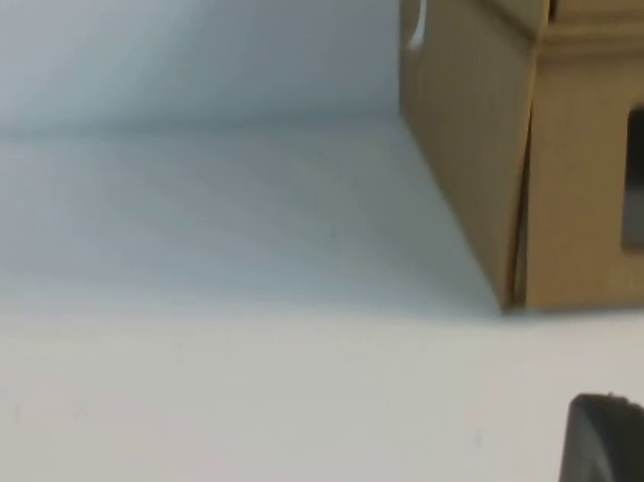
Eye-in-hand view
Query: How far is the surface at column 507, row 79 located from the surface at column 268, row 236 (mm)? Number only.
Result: 142
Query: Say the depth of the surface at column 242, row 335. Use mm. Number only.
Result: 362
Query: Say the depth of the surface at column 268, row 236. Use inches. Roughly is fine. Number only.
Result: 17
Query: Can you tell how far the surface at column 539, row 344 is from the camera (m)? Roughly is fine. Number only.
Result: 0.36
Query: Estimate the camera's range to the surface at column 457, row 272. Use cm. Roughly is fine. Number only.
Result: 41
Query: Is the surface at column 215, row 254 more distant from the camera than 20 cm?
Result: Yes.
